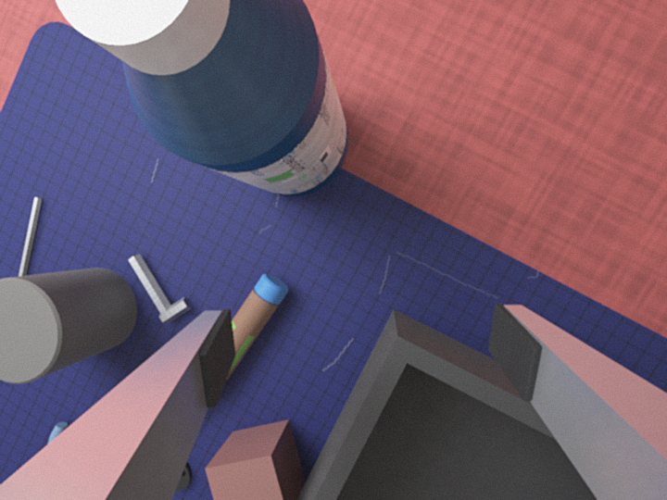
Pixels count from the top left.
How far from the camera would you say the hex key seen at (157, 293) is in inches? Round it.
Somewhere near 8 in.
I'm wondering how far the spot at pixel (385, 473) is from the cube seen at (257, 465). Measure in inches. Round it.
3 in
Not the pixel distance, the real one: how far is the cylinder seen at (61, 320) from the bottle seen at (228, 84) in inches? Round it.
Best guess: 6 in.
Estimate the camera's range to the spot at pixel (376, 148). Measure in inches. Round it.
Close to 8 in.
Which is farther from the spot the photo was taken from, the cylinder seen at (61, 320) or the bottle seen at (228, 84)?
The cylinder is the farther one.
